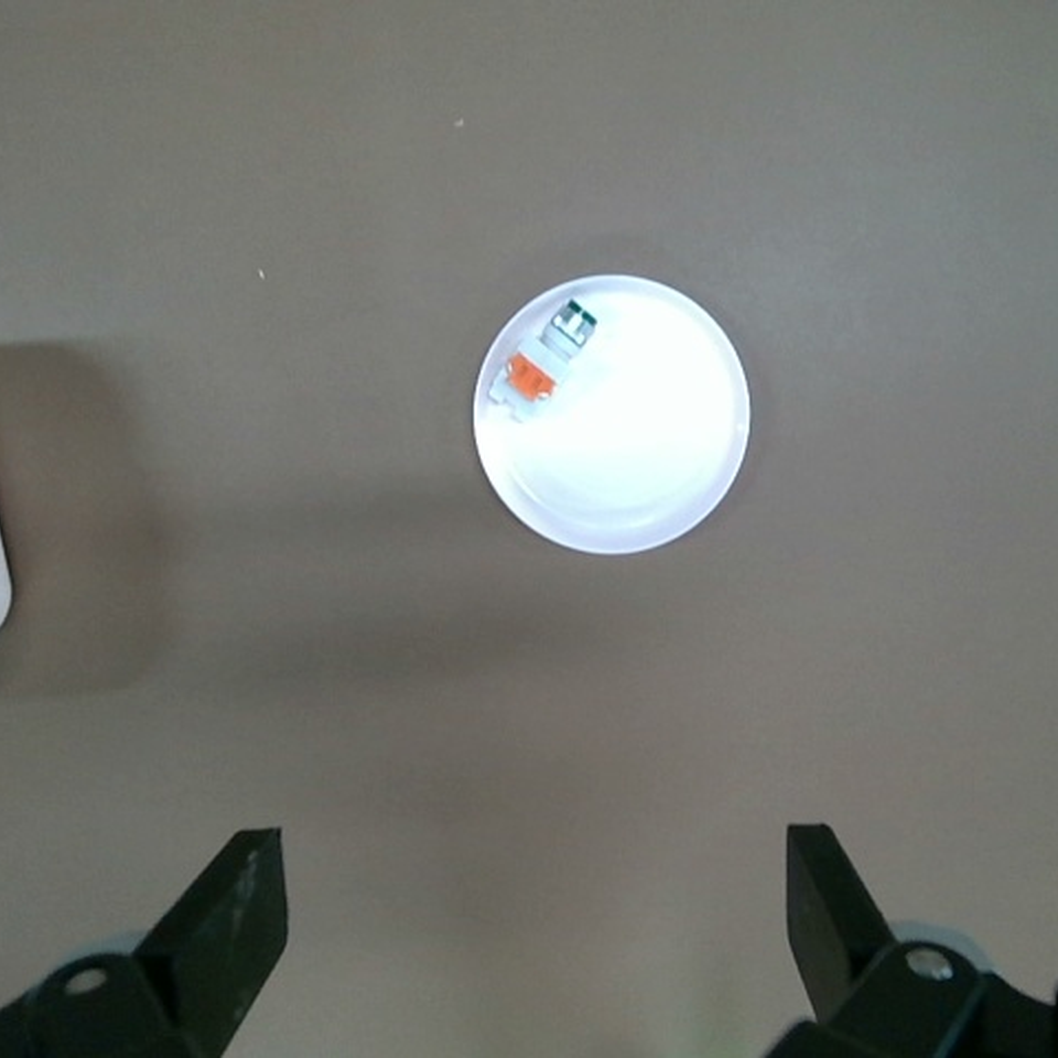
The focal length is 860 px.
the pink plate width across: 18.7 centimetres.
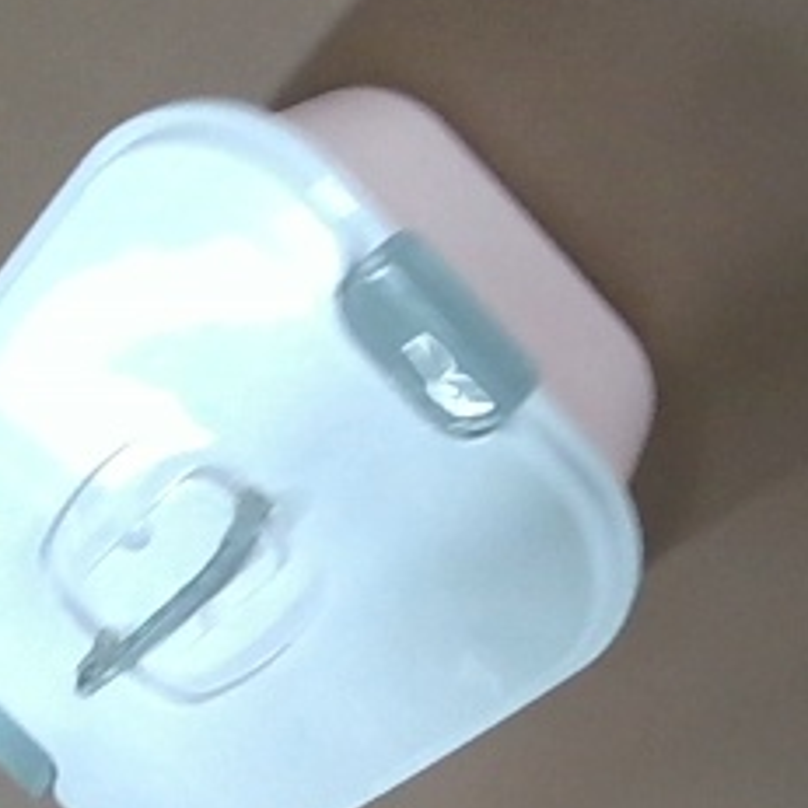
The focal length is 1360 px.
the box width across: 32.9 centimetres.
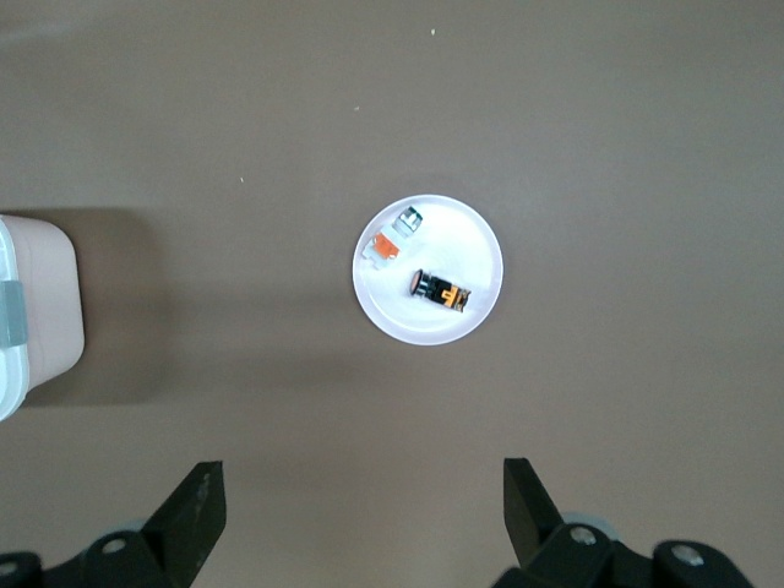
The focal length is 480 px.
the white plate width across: 18.9 centimetres.
